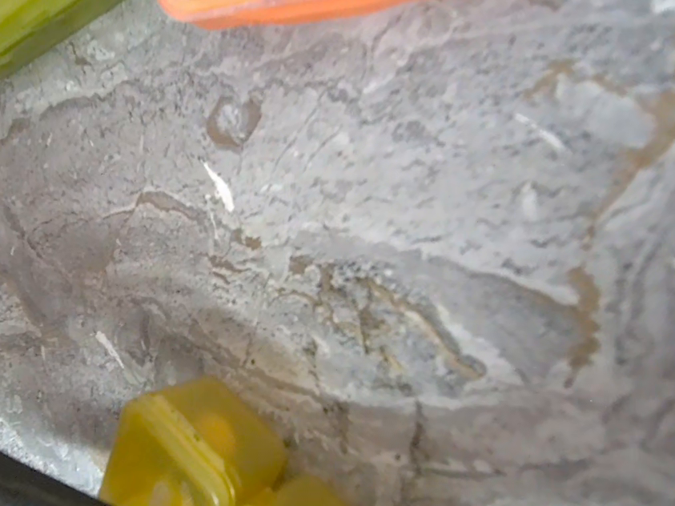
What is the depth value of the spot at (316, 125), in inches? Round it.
~4 in
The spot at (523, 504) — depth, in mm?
~95 mm
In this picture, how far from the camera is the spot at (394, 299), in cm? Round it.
~11 cm
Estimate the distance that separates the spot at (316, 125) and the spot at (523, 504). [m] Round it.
~0.07 m
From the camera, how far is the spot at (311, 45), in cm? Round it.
~11 cm
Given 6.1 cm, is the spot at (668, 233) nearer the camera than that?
no
